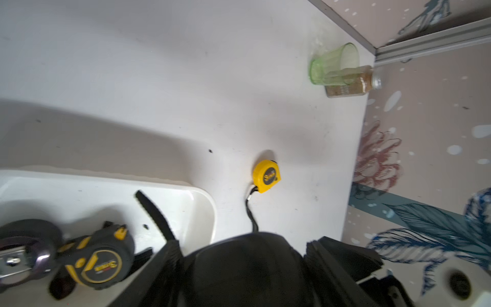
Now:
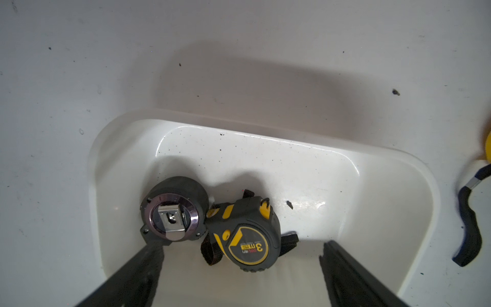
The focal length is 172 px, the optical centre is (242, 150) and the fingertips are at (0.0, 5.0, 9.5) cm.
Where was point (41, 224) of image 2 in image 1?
out of view
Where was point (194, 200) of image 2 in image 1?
[45, 239]
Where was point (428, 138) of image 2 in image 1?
[229, 175]
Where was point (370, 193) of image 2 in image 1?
[198, 210]
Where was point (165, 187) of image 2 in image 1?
[6, 232]
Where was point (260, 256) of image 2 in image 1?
[113, 272]
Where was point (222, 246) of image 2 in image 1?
[75, 274]
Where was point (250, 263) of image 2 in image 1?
[104, 280]
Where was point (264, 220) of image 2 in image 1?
[118, 241]
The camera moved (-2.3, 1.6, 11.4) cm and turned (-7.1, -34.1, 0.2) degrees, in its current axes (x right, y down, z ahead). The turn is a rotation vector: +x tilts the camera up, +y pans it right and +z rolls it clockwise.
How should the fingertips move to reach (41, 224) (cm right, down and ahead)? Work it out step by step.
Match in image 1: out of view, so can't triangulate
Depth by eye ≈ 20.2 cm
Right of the camera ≈ -23.7 cm
Down from the camera ≈ 8.2 cm
Offset = (right, down, depth) − fingertips = (-23.7, 8.2, 20.2) − (0.0, 5.0, 9.5) = (-23.7, 3.2, 10.7) cm
Between the fingers? no
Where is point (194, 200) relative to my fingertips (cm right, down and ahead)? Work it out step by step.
Match in image 1: (45, 239)
Lens distortion: small, but non-square pixels can throw off triangulation
Depth by eye ≈ 15.0 cm
Right of the camera ≈ -4.2 cm
Down from the camera ≈ 4.1 cm
Offset = (right, down, depth) − fingertips = (-4.2, 4.1, 15.0) − (0.0, 5.0, 9.5) = (-4.2, -0.9, 5.5) cm
Between the fingers? no
